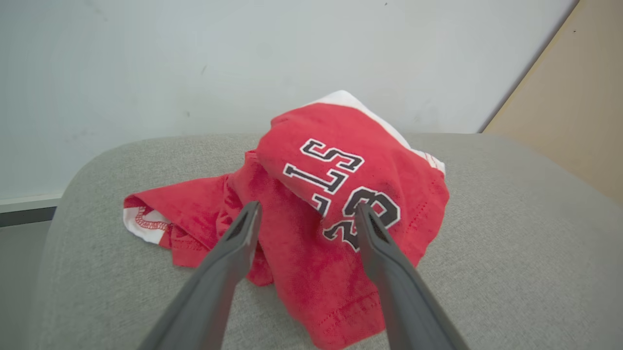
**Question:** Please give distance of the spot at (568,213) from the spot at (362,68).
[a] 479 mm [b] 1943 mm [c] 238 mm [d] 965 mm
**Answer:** [a]

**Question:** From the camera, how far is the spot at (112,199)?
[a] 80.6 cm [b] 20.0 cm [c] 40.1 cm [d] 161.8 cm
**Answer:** [b]

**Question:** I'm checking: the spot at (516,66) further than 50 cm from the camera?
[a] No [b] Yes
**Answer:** [b]

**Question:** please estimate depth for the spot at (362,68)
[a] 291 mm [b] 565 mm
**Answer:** [b]

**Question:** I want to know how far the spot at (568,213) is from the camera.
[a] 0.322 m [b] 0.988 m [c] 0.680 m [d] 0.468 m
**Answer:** [a]

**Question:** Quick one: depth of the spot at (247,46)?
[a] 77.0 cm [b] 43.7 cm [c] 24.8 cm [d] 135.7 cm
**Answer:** [b]

